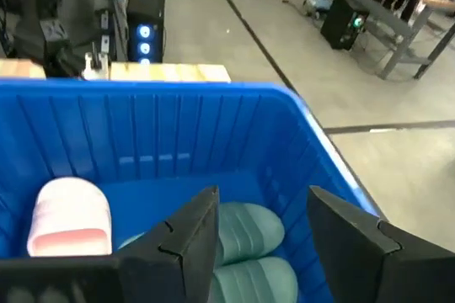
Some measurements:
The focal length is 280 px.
Question: Quick one: lateral offset from the jaws to the pale pink slide at pixel (72,230)?
Answer: 0.238 m left

Question: Camera distance of the pale pink slide at pixel (72,230)?
Answer: Approximately 0.362 m

Question: How much up-down offset separates the pale pink slide at pixel (72,230) from the TCP's approach line in the tool frame?
Answer: 0.171 m down

